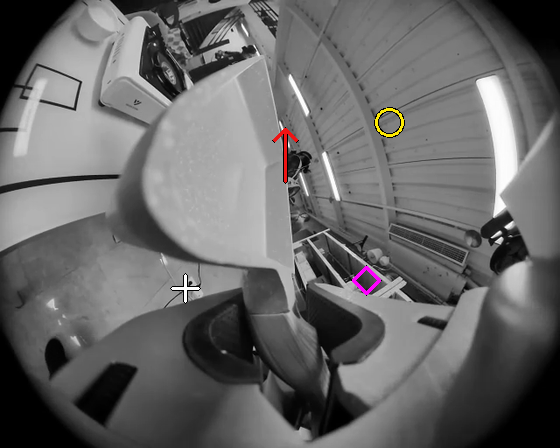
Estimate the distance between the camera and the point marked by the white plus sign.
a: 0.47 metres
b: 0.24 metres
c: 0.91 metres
c
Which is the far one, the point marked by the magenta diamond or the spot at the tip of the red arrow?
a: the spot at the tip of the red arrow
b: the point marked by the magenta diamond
a
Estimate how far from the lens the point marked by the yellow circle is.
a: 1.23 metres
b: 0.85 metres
a
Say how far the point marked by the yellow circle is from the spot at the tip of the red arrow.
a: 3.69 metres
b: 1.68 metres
a
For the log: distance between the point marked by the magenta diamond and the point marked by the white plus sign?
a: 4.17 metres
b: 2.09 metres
b
